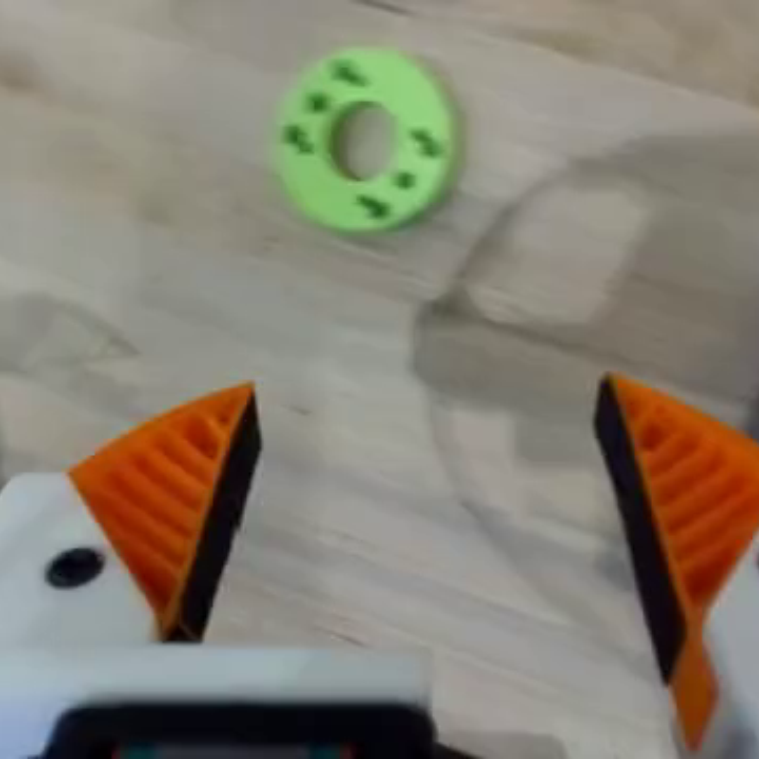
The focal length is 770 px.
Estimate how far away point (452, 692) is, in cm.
44.4
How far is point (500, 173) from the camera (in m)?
0.383
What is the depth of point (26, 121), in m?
0.425
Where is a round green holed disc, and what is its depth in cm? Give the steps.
Position in the image: (359, 76)
Opposite edges: (275, 140), (456, 140)
Size in pixels = 456 - 275 = 181 px
Physical size ≈ 9.0 cm
Distance from the camera = focal length · physical size / size in pixels = 770 · 9.0 / 181 = 38.3 cm
